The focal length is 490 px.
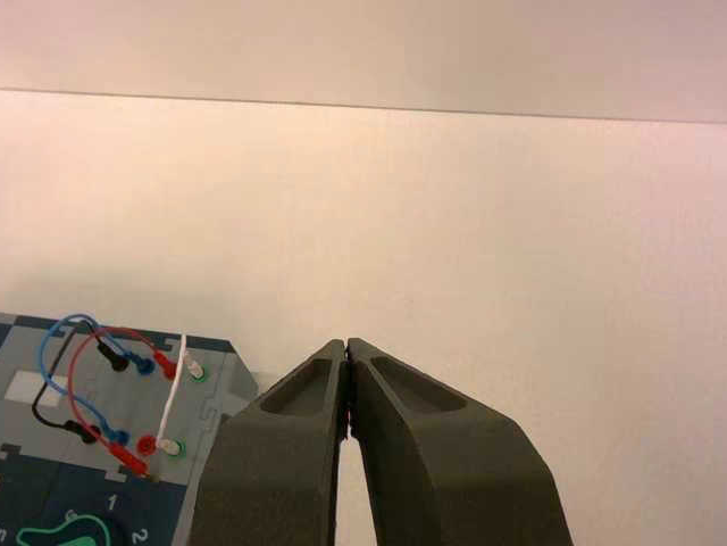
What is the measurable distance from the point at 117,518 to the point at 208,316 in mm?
217

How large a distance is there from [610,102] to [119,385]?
609mm

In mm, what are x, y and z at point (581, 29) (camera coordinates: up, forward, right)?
(260, 531, 230)

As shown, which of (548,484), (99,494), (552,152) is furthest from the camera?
(552,152)

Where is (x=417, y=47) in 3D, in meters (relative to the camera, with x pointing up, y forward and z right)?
(0.266, 0.573, 0.062)

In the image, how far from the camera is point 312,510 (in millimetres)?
68

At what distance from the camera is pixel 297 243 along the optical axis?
0.535 meters

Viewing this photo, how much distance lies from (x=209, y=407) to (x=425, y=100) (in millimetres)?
468

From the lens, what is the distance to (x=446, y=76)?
0.598 metres

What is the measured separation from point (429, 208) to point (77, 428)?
403 millimetres

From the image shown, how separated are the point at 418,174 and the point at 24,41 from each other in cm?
60.3

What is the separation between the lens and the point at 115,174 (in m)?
0.612

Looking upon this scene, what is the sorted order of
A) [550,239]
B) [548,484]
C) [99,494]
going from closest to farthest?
[548,484] < [99,494] < [550,239]

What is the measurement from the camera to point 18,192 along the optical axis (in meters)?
0.604

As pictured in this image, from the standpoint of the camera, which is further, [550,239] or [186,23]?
[186,23]

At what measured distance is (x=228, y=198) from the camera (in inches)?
22.75

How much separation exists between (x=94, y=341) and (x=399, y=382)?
361 millimetres

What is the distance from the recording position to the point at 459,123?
2.045ft

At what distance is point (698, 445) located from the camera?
409 millimetres

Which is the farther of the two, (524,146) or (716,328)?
(524,146)

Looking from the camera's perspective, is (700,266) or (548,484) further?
(700,266)

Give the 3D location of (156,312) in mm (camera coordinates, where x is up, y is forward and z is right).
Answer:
(-42, 496, -221)

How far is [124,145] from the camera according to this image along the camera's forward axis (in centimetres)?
64.3
